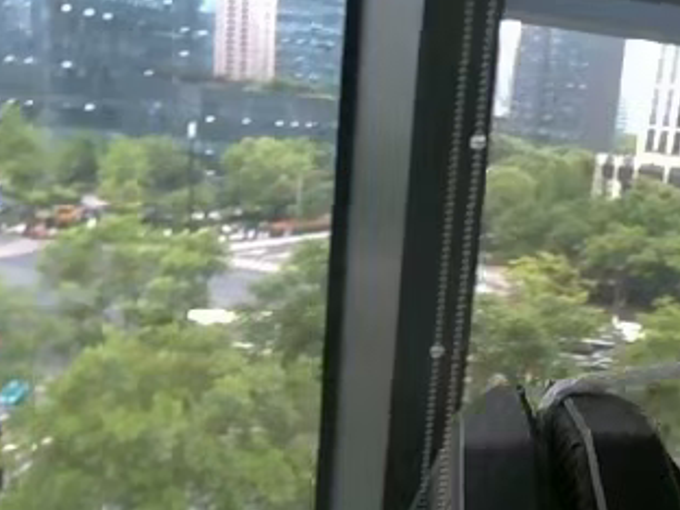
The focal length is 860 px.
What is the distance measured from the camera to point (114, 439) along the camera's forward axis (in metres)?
0.769

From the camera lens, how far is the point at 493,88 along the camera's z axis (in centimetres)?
52.2

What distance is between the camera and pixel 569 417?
0.259ft

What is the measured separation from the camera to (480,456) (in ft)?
0.254

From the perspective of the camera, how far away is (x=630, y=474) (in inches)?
2.74

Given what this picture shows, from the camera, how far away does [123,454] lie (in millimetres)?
773

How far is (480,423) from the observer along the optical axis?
8.4 centimetres

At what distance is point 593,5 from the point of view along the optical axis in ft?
2.012

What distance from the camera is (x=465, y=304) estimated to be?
1.916 feet
